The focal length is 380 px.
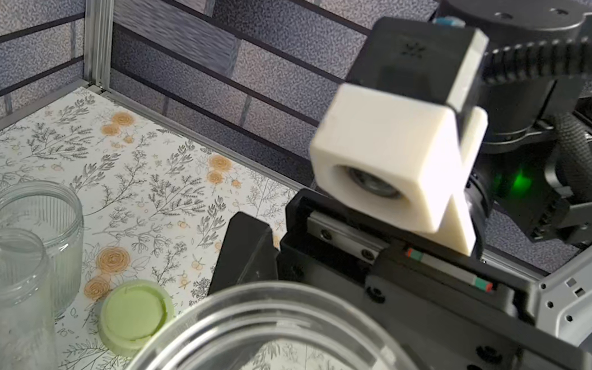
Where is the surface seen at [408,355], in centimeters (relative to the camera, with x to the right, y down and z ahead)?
(2.2, 3.2, 8.2)

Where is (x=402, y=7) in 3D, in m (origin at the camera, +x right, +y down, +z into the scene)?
(0.165, -0.260, 0.578)

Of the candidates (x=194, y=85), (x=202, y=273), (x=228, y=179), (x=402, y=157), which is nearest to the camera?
(x=402, y=157)

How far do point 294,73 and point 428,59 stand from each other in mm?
607

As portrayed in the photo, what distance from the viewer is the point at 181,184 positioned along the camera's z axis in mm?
610

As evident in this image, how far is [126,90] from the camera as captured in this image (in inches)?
31.18

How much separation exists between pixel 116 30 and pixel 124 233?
0.431m

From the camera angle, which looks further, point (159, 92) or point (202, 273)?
point (159, 92)

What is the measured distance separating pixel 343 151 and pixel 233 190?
567mm

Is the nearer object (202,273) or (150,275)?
(150,275)

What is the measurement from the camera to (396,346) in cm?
7.5

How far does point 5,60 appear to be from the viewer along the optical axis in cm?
55.2

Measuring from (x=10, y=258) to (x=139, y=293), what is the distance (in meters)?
0.205

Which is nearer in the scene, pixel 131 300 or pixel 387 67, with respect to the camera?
pixel 387 67

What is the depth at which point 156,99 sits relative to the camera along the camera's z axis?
30.88 inches

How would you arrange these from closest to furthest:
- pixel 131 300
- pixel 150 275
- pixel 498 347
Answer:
pixel 498 347 → pixel 131 300 → pixel 150 275

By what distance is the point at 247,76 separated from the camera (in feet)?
2.308

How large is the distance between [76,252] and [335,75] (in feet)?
1.577

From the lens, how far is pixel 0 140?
1.748 feet

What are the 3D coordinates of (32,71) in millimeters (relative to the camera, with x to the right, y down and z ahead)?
(-460, -185, 611)

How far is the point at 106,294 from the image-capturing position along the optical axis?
0.442 metres

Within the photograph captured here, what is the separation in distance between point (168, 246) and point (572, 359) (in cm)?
47.9

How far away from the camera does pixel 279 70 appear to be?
0.680 meters
